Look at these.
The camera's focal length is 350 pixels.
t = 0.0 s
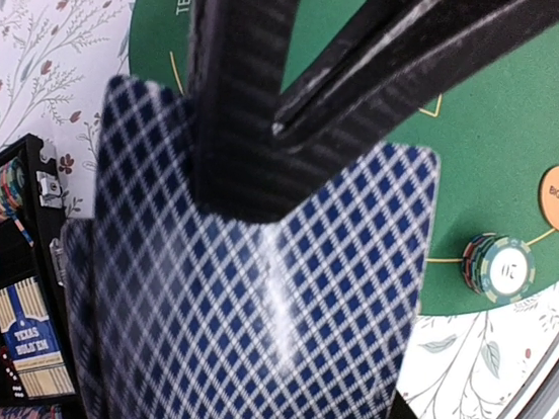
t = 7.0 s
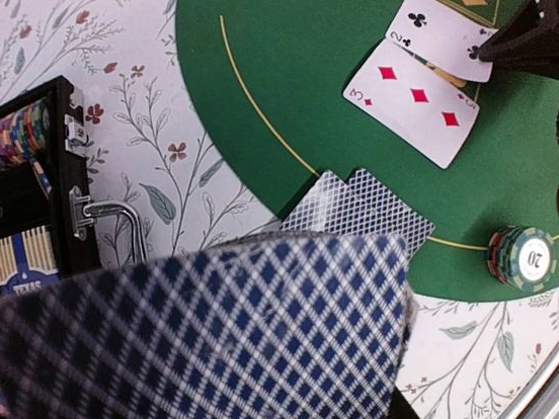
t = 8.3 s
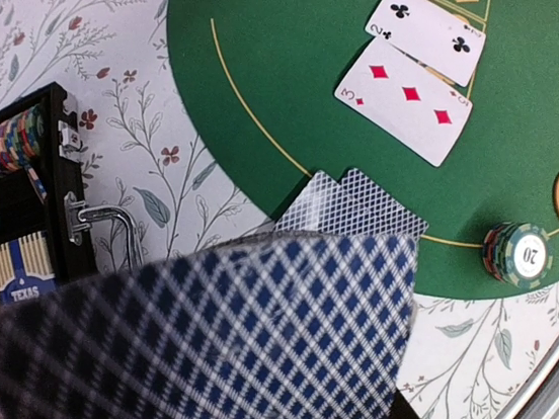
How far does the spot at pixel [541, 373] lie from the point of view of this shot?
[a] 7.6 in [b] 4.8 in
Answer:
[a]
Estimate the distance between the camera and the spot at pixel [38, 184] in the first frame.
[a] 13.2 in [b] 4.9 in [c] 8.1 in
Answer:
[c]
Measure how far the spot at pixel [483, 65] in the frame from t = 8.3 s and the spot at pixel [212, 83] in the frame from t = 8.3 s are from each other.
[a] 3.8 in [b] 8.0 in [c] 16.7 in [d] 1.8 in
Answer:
[b]
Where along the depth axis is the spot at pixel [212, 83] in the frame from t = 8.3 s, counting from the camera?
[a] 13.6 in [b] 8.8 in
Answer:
[b]
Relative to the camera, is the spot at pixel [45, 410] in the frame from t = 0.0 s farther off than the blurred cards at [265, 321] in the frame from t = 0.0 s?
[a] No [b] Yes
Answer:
[b]
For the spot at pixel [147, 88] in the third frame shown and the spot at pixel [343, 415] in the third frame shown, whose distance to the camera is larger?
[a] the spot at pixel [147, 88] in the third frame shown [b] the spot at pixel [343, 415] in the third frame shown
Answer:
[a]
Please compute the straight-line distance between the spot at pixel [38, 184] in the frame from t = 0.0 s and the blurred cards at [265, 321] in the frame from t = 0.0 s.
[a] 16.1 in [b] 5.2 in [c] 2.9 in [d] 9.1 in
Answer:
[d]
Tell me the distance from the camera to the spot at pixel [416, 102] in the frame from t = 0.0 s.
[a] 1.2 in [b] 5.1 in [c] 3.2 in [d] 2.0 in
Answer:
[d]
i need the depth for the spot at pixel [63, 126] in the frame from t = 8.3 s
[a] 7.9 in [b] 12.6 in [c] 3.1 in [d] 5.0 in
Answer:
[a]
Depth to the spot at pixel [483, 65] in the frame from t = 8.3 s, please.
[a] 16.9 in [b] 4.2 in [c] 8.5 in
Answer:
[c]
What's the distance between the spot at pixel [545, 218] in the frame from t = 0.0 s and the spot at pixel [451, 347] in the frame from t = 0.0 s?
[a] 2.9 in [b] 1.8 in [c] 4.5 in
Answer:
[c]
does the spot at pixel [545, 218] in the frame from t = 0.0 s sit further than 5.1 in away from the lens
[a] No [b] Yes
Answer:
[b]
